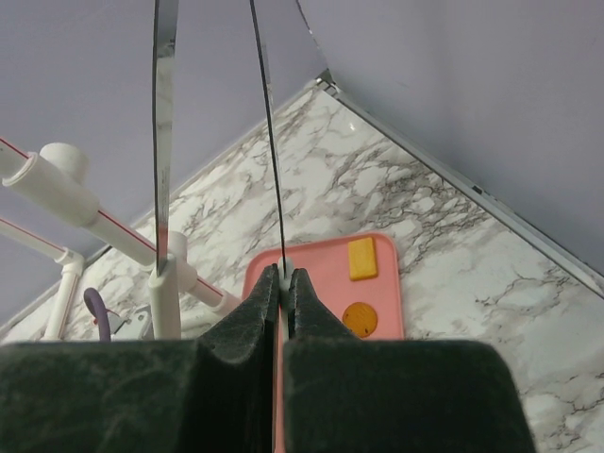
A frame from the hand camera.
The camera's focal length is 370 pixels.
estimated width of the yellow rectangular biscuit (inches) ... 1.4
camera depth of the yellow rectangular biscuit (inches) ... 19.2
